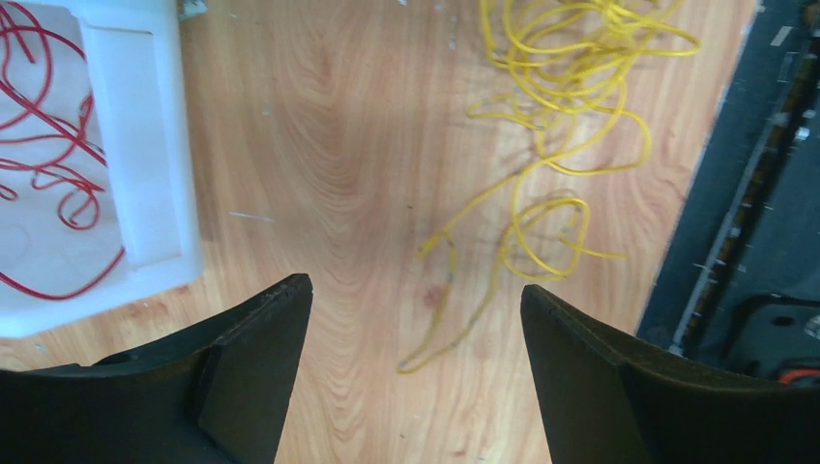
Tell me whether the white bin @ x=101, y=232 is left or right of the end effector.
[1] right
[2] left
2
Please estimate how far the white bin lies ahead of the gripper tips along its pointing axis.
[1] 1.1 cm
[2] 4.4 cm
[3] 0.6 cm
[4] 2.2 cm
2
